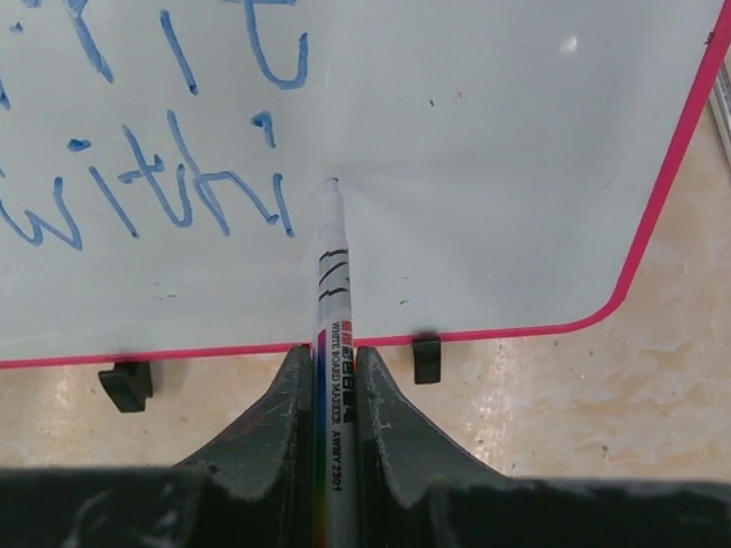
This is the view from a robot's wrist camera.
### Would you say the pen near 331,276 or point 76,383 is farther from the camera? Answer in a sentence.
Point 76,383 is deeper.

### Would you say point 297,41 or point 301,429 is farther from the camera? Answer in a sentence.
Point 297,41 is deeper.

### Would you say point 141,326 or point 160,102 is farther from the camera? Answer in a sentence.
Point 141,326 is deeper.

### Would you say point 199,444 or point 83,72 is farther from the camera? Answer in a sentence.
Point 199,444 is deeper.

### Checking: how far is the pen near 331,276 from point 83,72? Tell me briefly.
Looks like 9.4 centimeters.

